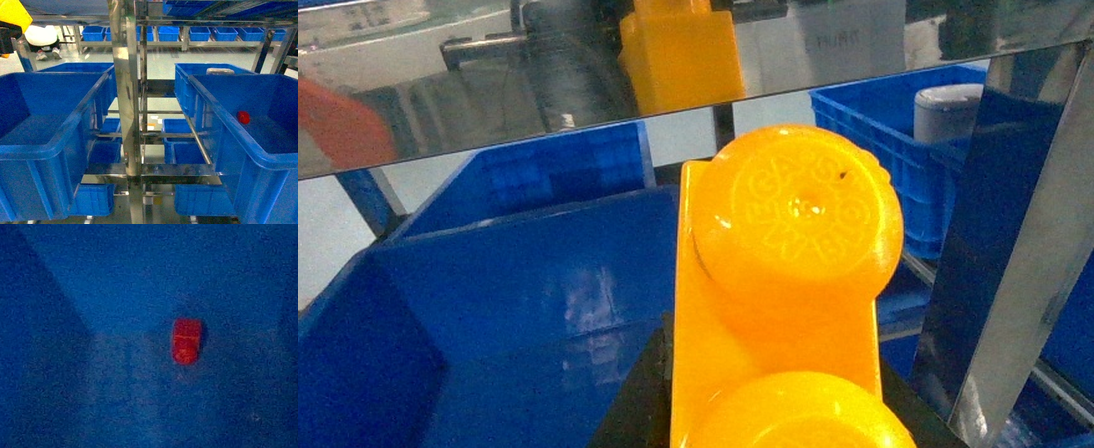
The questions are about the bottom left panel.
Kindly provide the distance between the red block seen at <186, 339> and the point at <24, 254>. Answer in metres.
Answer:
Roughly 0.204 m in a straight line.
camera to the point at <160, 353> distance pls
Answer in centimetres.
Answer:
The point at <160, 353> sits about 56.4 cm away.
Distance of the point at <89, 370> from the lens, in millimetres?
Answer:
About 539 mm.
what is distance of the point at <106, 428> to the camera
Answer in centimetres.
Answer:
Approximately 46.4 cm.
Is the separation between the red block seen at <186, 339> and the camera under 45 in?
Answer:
Yep
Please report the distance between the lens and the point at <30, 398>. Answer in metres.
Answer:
It's 0.501 m away.
